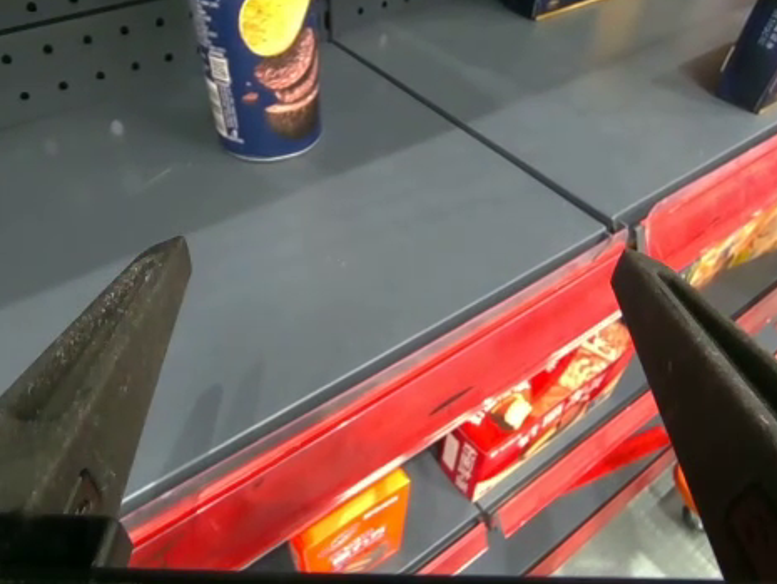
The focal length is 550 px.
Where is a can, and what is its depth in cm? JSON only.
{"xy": [254, 19], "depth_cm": 24.8}
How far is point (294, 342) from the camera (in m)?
0.221
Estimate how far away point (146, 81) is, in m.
0.342
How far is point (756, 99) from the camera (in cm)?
33.8
